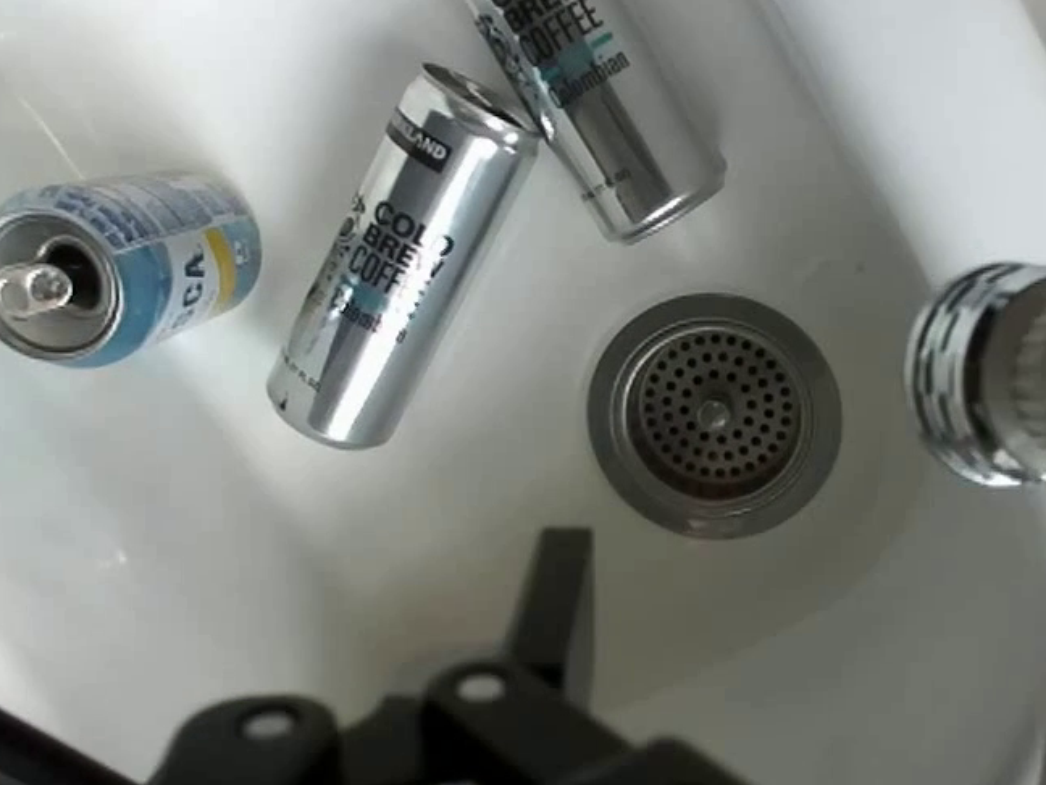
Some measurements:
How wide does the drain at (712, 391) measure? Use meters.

0.114 m

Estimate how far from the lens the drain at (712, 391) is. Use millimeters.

536 mm

